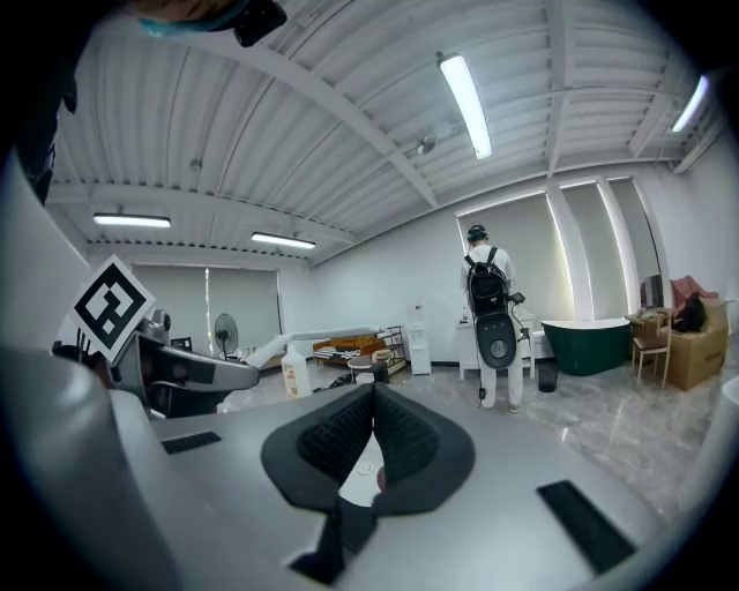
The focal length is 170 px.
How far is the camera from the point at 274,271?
4538mm

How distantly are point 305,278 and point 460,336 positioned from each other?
448.9cm

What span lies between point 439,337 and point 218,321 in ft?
15.048

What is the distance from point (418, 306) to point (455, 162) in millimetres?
2414

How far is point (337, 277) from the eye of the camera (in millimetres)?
4707

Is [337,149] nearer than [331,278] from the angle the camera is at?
Yes

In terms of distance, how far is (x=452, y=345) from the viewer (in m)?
2.981

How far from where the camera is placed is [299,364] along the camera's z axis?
27.81 inches

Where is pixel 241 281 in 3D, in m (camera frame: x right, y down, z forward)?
(-3.368, -0.441, 3.876)

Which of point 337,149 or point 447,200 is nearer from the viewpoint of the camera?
point 337,149

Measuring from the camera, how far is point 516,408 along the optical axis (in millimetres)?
1327

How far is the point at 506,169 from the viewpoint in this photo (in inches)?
82.83

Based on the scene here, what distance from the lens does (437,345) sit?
10.316 ft

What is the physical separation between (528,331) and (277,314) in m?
5.412

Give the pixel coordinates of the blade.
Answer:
(265,351)

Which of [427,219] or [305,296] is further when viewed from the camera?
[305,296]

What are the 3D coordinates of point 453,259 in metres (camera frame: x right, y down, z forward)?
(1.488, -0.722, 3.015)

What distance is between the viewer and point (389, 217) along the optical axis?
3537 millimetres
